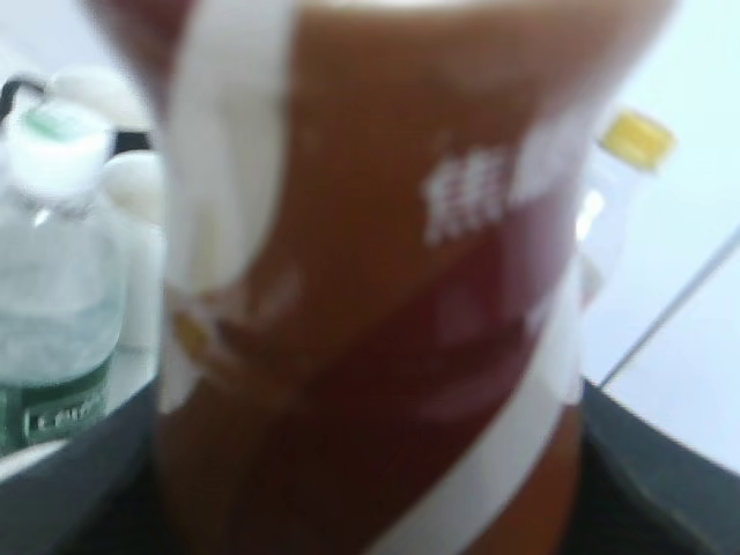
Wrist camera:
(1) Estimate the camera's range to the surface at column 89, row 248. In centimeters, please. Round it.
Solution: It's roughly 23 cm from the lens.
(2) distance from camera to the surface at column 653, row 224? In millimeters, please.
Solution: Roughly 325 mm.
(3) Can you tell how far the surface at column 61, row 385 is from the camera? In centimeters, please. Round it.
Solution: 22 cm from the camera.
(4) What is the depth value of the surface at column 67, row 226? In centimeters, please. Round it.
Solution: About 22 cm from the camera.
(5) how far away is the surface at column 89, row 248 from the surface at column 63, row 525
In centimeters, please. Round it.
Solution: Just about 19 cm.
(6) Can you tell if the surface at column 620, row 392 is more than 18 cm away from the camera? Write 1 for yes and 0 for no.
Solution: 1
